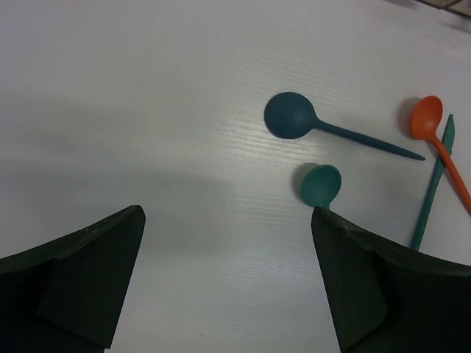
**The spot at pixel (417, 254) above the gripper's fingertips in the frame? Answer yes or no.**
No.

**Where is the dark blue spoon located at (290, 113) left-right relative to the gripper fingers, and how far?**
0.053 m to the right.

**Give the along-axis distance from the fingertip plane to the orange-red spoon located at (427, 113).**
Approximately 0.144 m.

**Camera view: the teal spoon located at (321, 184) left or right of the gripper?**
Right.

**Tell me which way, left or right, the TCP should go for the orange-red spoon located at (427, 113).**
Right.

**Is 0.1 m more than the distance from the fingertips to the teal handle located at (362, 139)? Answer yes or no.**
No.

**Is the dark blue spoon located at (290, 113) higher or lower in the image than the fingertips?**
Higher.

